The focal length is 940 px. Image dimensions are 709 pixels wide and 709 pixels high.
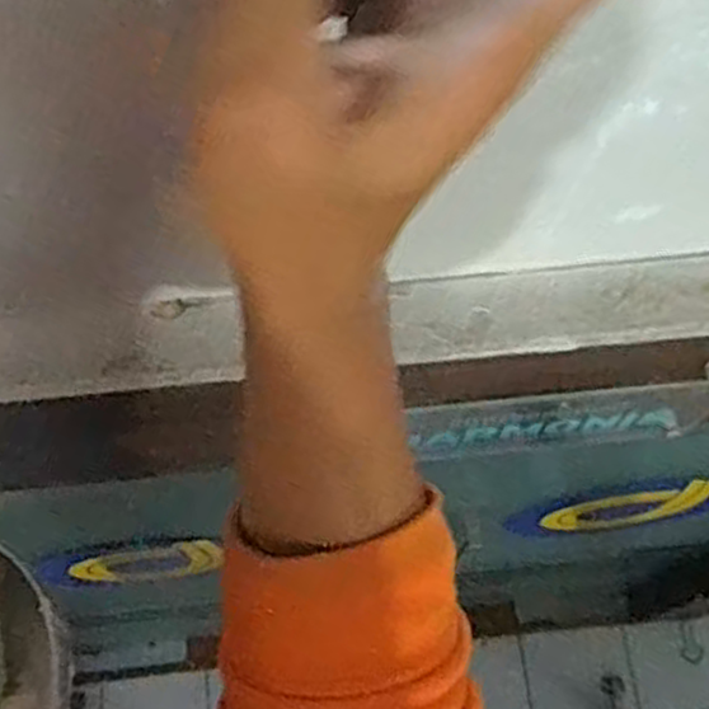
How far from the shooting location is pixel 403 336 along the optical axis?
56.9 centimetres

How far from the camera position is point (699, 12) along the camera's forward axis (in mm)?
393

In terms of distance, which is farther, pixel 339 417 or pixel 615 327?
pixel 615 327

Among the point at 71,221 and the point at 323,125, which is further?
the point at 71,221

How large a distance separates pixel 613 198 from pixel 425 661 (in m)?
0.307

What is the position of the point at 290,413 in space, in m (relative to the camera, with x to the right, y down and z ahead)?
(-0.020, 0.018, 0.289)

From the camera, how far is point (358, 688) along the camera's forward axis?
310 mm

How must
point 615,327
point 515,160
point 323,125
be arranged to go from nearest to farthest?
1. point 323,125
2. point 515,160
3. point 615,327

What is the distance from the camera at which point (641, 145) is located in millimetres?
476

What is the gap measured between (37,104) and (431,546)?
232mm

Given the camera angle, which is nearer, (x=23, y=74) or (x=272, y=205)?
(x=272, y=205)

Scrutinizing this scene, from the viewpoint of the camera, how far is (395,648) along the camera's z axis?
12.13 inches

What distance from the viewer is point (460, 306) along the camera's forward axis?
1.904 ft

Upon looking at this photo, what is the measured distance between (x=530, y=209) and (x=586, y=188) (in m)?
0.030

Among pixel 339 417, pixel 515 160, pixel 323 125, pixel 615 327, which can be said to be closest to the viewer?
pixel 323 125

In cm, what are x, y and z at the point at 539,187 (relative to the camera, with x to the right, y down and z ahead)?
(9.7, -8.8, 50.2)

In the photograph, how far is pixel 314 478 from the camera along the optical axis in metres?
0.294

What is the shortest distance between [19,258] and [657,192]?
1.151 feet

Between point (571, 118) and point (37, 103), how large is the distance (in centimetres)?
24.0

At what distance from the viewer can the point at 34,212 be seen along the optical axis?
46.7 cm

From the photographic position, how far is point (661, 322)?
23.14 inches

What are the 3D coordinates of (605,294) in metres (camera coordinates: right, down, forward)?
(0.154, -0.037, 0.592)

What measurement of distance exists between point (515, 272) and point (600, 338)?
66mm
